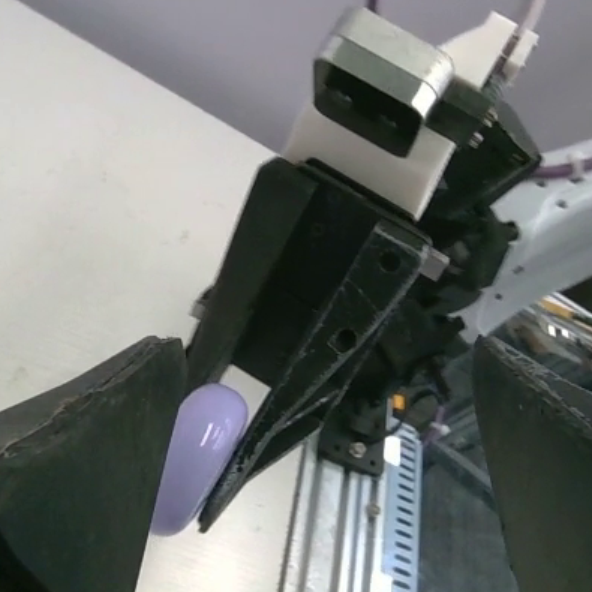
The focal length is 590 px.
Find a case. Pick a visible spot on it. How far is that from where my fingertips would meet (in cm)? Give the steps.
Where the fingertips would meet: pixel (323, 348), depth: about 14.9 cm
Case: pixel (200, 459), depth: about 17.4 cm
Forward = object depth - fingertip depth = 17.4 - 14.9 = 2.5 cm
Right of the fingertips: about -3.6 cm
Down from the fingertips: about 3.6 cm
Total distance = sqrt(forward^2 + right^2 + down^2) = sqrt(2.5^2 + (-3.6)^2 + 3.6^2) = 5.7 cm
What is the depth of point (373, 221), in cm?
21.8
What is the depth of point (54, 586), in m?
0.085
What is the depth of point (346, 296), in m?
0.213
